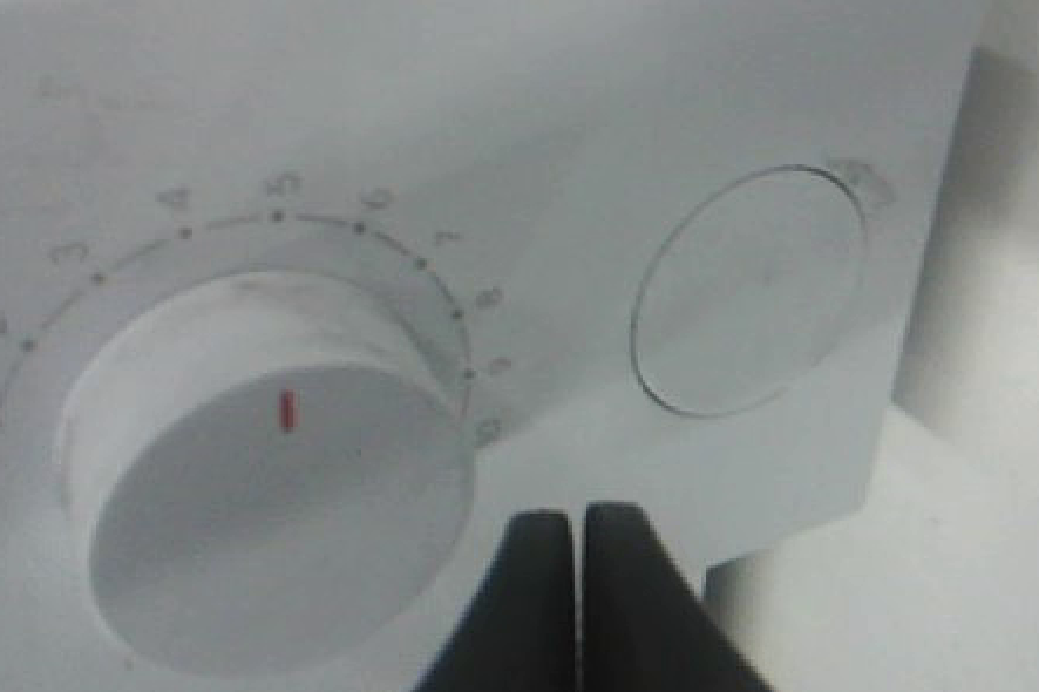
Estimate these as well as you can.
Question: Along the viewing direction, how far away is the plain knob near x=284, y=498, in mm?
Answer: 104mm

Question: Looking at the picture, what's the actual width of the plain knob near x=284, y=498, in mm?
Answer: 33mm

